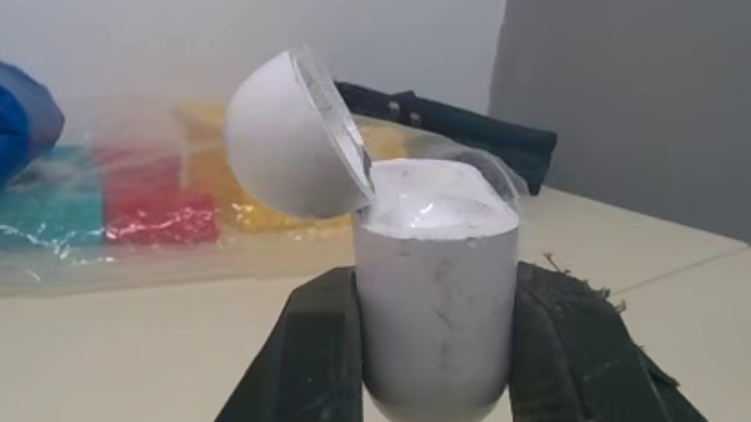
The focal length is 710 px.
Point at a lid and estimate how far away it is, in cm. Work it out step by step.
Location: (297, 155)
Edge pixels: (256, 72), (328, 216)
Span in the image = √((328 − 256)² + (216 − 72)²) = 161 px
Physical span ≈ 1.9 cm
Distance = focal length × physical span ÷ span in the image = 710 × 1.9 ÷ 161 = 8.4 cm
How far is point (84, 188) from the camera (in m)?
0.445
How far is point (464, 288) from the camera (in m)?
0.080
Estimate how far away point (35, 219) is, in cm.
39.8
